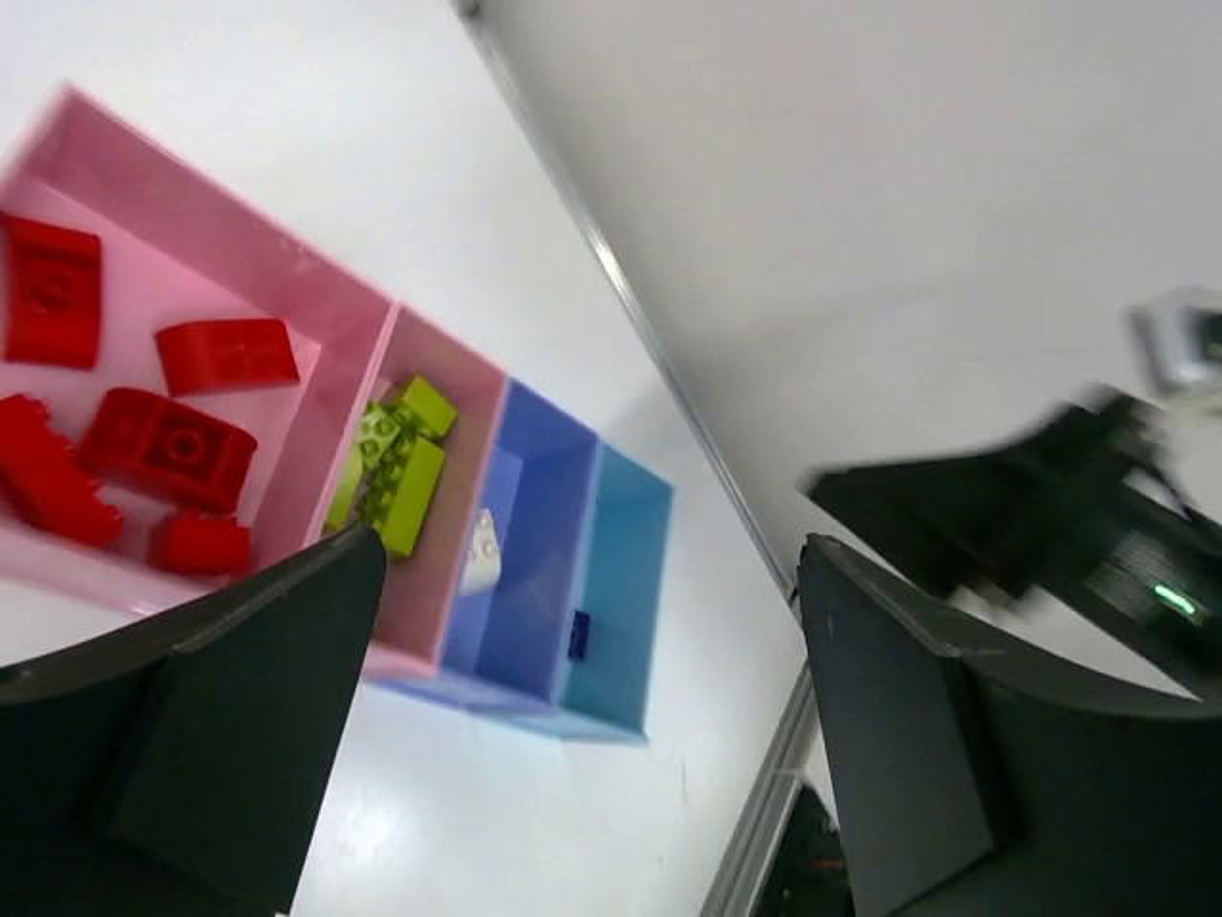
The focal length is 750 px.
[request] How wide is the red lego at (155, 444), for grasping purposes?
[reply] 3.8 cm.
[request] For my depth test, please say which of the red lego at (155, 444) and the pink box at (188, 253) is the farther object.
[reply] The pink box.
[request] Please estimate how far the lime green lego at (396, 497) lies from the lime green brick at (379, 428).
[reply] 3.8 cm.
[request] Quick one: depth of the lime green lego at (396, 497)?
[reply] 38.0 cm.
